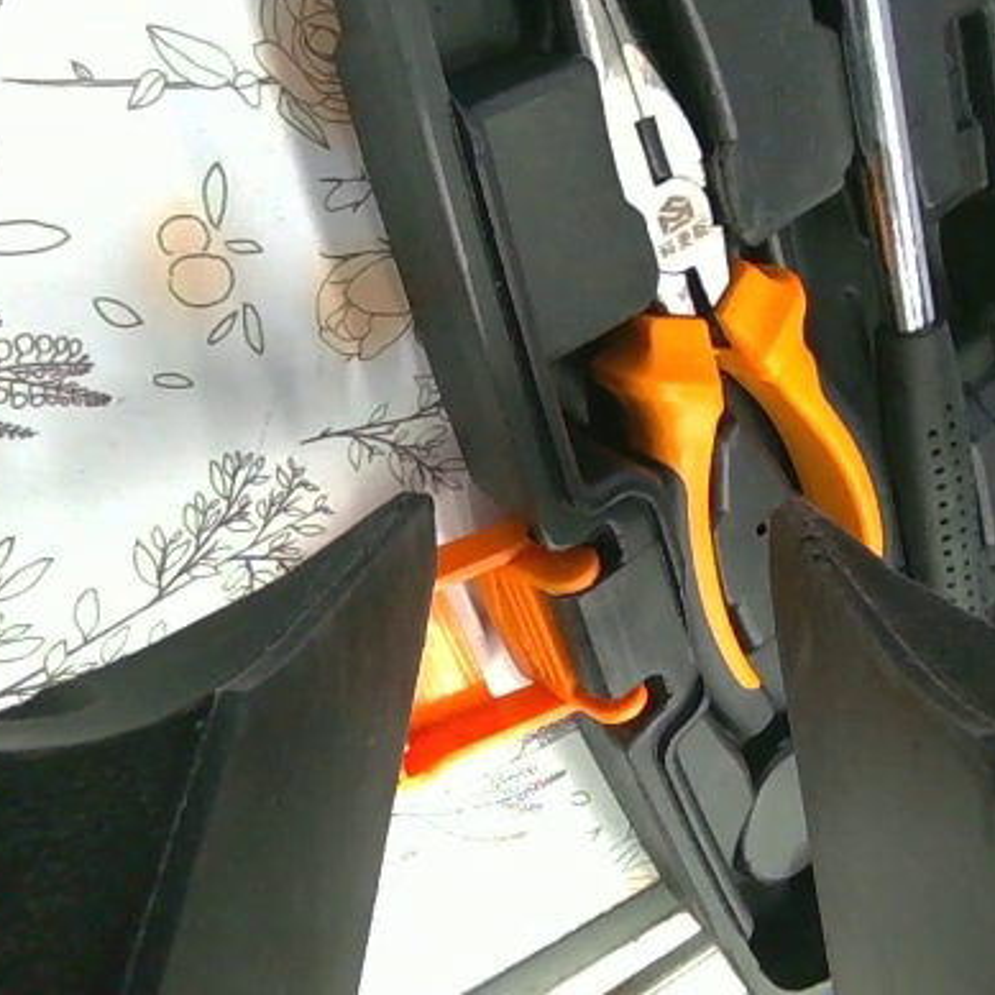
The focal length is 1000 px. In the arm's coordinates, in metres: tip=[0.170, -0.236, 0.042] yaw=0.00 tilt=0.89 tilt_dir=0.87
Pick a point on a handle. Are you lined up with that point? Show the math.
Handle: pixel (766, 356)
Spot straight below the gripper: (591, 515)
Offset right in the picture ≈ 0.042 m
Offset up in the picture ≈ 0.018 m
Picture right, in the arm's axes = (cos(yaw), sin(yaw)) = (cos(0.00), sin(0.00)) = (1.000, 0.000)
Picture up, in the arm's axes = (-sin(yaw), cos(yaw)) = (0.000, 1.000)
Move = offset right × picture right + offset up × picture up = 0.042 × (1.000, 0.000) + 0.018 × (0.000, 1.000) = (0.042, 0.018) m
New position = tip + move = (0.170, -0.236) + (0.042, 0.018) = (0.212, -0.218) m
Length of the move = √(0.042² + 0.018²) = 0.046 m
Lined up (within 0.02 m)? 0.046 ≥ 0.02, so no
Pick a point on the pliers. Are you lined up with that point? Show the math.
Pliers: pixel (727, 315)
Spot straight below the gripper: (591, 515)
Offset right in the picture ≈ 0.035 m
Offset up in the picture ≈ 0.026 m
Picture right, in the arm's axes = (cos(yaw), sin(yaw)) = (cos(0.00), sin(0.00)) = (1.000, 0.000)
Picture up, in the arm's axes = (-sin(yaw), cos(yaw)) = (0.000, 1.000)
Move = offset right × picture right + offset up × picture up = 0.035 × (1.000, 0.000) + 0.026 × (0.000, 1.000) = (0.035, 0.026) m
New position = tip + move = (0.170, -0.236) + (0.035, 0.026) = (0.205, -0.210) m
Length of the move = √(0.035² + 0.026²) = 0.044 m
Lined up (within 0.02 m)? 0.044 ≥ 0.02, so no
